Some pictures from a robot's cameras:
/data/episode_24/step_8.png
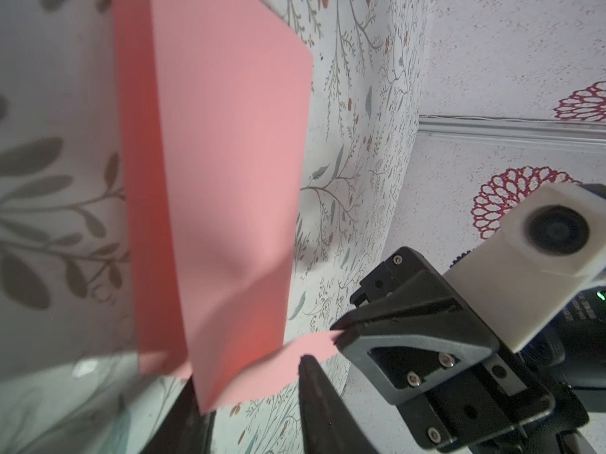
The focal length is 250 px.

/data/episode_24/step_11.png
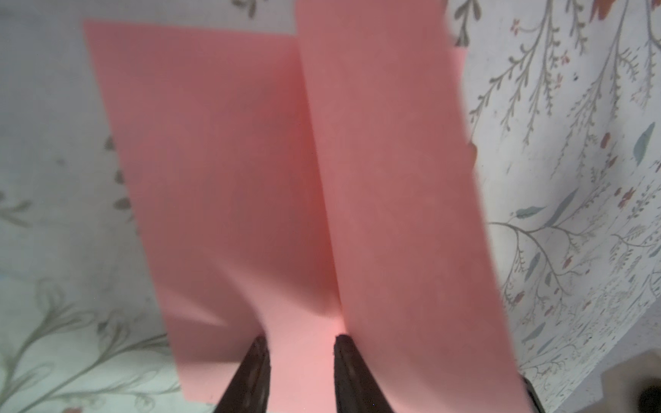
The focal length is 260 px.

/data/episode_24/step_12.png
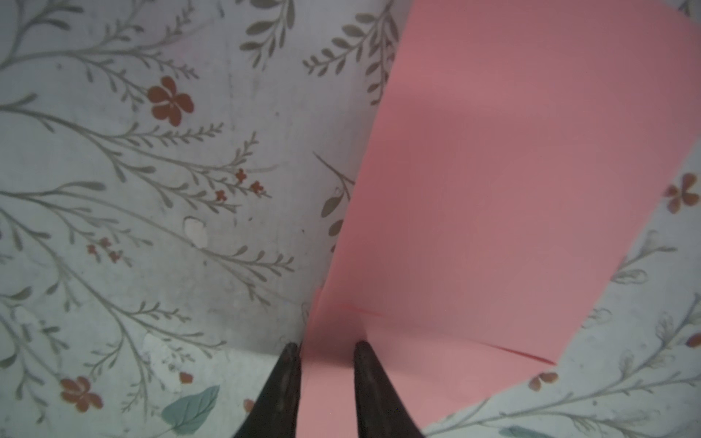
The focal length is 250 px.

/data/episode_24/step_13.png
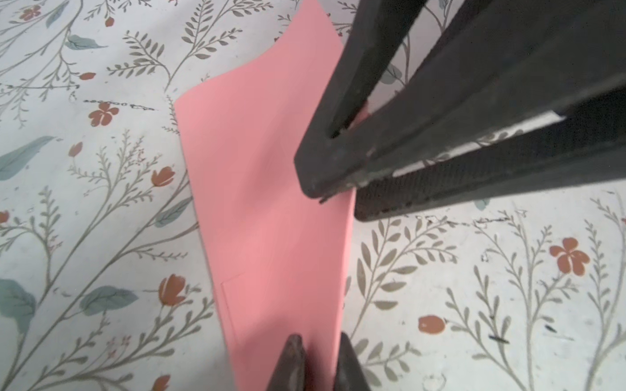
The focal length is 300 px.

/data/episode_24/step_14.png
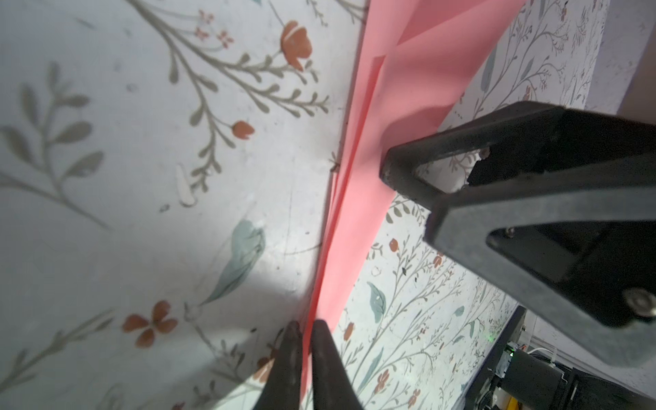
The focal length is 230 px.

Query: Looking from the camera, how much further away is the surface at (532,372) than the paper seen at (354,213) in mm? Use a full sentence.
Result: Depth-wise, the surface at (532,372) exceeds the paper seen at (354,213) by 220 millimeters.
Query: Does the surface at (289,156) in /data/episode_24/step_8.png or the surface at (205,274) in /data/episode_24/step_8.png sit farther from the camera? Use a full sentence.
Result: Comparing how far the surface at (289,156) in /data/episode_24/step_8.png and the surface at (205,274) in /data/episode_24/step_8.png are from the camera, the farther is the surface at (289,156) in /data/episode_24/step_8.png.
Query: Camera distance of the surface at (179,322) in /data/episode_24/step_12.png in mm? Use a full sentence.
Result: The surface at (179,322) in /data/episode_24/step_12.png is at a depth of 98 millimeters.
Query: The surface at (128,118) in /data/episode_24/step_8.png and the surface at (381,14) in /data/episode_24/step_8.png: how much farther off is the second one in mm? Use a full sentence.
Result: The offset in depth of the surface at (381,14) in /data/episode_24/step_8.png relative to the surface at (128,118) in /data/episode_24/step_8.png is 157 millimeters.
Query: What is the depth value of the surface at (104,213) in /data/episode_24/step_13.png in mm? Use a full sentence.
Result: The range from the camera to the surface at (104,213) in /data/episode_24/step_13.png is 143 millimeters.
